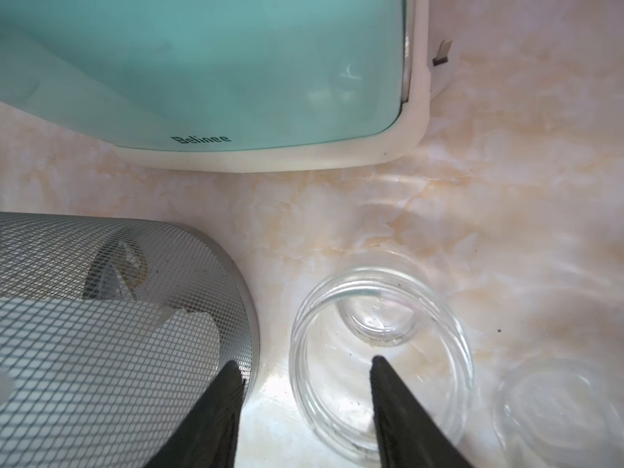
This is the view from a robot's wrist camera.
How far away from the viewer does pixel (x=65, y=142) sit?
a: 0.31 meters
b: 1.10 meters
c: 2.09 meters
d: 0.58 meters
a
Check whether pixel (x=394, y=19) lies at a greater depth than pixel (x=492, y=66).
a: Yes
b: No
b
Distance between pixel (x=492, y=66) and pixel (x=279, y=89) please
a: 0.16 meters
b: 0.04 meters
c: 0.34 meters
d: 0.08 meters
a
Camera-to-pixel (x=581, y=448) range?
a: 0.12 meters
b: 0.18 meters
b
